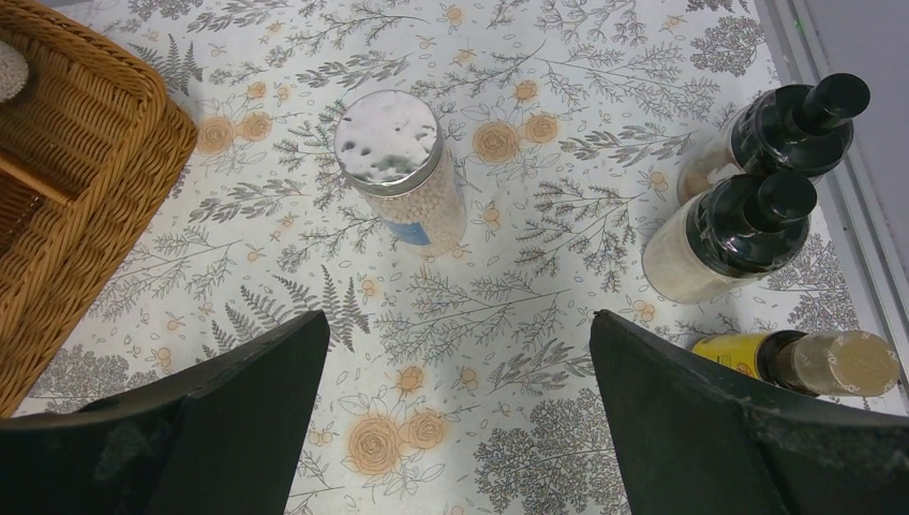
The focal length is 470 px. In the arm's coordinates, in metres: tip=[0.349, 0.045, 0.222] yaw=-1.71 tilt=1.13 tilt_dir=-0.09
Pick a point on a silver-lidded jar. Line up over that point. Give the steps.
Silver-lidded jar: at (392, 155)
Where the gripper would land: (487, 355)
Gap right in the picture ≈ -0.040 m
Gap up in the picture ≈ 0.094 m
Picture right, in the arm's axes = (cos(yaw), sin(yaw)) = (cos(-1.71), sin(-1.71)) = (-0.139, -0.990)
Picture up, in the arm's axes = (-sin(yaw), cos(yaw)) = (0.990, -0.139)
Move = gap right * picture right + gap up * picture up = -0.040 * (-0.139, -0.990) + 0.094 * (0.990, -0.139) = (0.099, 0.027) m
Goal = tip + move = (0.349, 0.045) + (0.099, 0.027) = (0.448, 0.072) m
Length of the move = sqrt(0.099^2 + 0.027^2) = 0.103 m
Lined up to begin with (within 0.02 m)? 0.103 >= 0.02, so no
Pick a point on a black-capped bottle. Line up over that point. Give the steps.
Black-capped bottle: at (730, 238)
Where the gripper would land: (487, 355)
Gap right in the picture ≈ 0.139 m
Gap up in the picture ≈ 0.056 m
Picture right, in the arm's axes = (cos(yaw), sin(yaw)) = (cos(-1.71), sin(-1.71)) = (-0.139, -0.990)
Picture up, in the arm's axes = (-sin(yaw), cos(yaw)) = (0.990, -0.139)
Move = gap right * picture right + gap up * picture up = 0.139 * (-0.139, -0.990) + 0.056 * (0.990, -0.139) = (0.036, -0.145) m
Goal = tip + move = (0.349, 0.045) + (0.036, -0.145) = (0.385, -0.100) m
Length of the move = sqrt(0.036^2 + (-0.145)^2) = 0.149 m
Lined up to begin with (within 0.02 m)? 0.149 >= 0.02, so no
